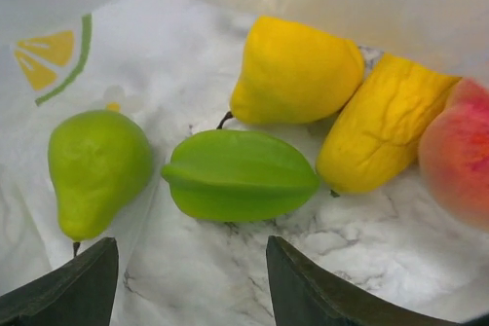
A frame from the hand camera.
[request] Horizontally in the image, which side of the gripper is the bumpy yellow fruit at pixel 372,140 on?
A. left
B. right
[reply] B.
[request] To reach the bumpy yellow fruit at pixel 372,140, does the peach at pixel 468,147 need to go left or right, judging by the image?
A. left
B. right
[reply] A.
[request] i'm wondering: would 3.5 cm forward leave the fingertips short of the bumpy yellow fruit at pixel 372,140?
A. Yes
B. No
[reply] A.
